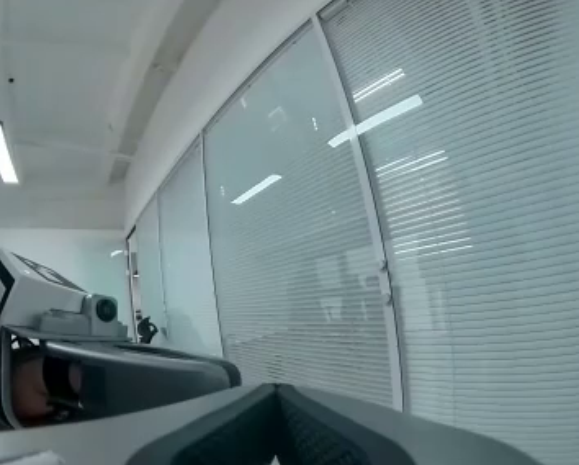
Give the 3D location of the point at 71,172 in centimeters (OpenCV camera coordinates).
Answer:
(-296.1, -89.5, 272.8)

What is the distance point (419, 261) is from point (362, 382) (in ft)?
1.695

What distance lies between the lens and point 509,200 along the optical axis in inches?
22.55

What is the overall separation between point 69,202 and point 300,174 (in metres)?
3.632

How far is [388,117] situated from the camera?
843 millimetres

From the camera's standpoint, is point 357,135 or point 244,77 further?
point 244,77

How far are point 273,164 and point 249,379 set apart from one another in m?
1.267

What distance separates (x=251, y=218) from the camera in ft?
4.677

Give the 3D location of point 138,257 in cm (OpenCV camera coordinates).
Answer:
(-201.6, 30.1, 298.1)

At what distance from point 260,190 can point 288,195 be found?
9.09 inches

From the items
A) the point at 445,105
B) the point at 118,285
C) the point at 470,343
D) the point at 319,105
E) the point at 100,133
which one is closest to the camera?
the point at 470,343

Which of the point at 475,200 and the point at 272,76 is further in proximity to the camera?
the point at 272,76

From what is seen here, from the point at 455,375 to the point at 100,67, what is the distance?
11.013 ft

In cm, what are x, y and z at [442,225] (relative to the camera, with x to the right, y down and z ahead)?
(47.6, -3.2, 70.3)

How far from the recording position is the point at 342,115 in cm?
98.1

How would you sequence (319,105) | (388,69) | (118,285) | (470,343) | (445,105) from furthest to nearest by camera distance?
(118,285) → (319,105) → (388,69) → (445,105) → (470,343)

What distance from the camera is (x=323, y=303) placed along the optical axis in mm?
1013

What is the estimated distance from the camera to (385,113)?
852 millimetres

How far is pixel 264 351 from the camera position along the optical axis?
4.140 feet

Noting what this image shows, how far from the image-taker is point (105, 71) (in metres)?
1.902

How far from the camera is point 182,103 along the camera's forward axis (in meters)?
2.134

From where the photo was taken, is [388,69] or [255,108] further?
[255,108]

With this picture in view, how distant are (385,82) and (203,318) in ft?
6.179
